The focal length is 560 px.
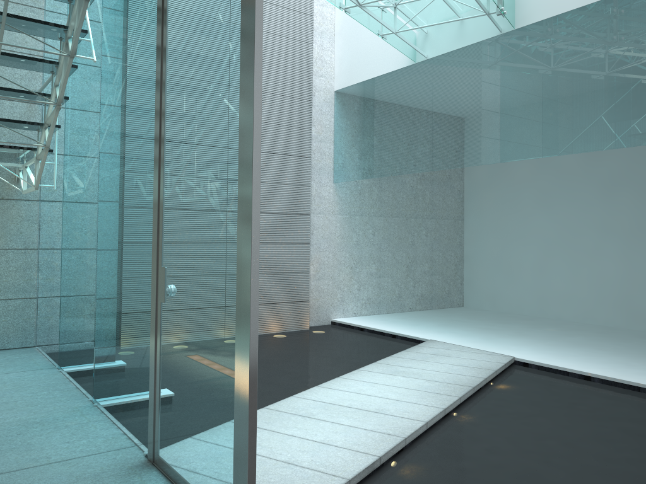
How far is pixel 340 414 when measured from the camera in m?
2.95

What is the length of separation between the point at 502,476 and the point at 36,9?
483cm

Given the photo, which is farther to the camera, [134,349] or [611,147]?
[611,147]

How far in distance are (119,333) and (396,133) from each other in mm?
3685

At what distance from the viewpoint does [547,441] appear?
276cm

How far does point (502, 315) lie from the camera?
694 cm

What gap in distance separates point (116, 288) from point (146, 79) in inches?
41.1

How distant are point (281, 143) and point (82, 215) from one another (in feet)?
9.04

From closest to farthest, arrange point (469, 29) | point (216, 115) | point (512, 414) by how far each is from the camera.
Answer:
1. point (216, 115)
2. point (512, 414)
3. point (469, 29)

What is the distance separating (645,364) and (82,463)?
3957 millimetres

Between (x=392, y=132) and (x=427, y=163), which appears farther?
(x=392, y=132)

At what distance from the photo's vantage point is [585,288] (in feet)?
20.9

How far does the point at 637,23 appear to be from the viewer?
3.77m

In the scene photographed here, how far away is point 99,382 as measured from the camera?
300 centimetres

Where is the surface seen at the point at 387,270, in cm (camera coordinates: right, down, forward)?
(80, 59, 695)

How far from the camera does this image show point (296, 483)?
2.11 metres

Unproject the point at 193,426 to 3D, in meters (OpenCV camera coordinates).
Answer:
(-0.46, 0.72, 1.98)

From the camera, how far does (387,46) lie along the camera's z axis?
578cm

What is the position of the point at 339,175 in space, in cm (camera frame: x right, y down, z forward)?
(19, -54, 639)

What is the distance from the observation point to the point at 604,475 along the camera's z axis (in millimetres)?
2364

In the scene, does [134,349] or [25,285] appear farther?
[25,285]

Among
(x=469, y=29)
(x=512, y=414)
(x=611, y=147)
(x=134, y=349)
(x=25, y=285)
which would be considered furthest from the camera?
(x=469, y=29)

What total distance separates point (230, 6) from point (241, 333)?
3.45 ft
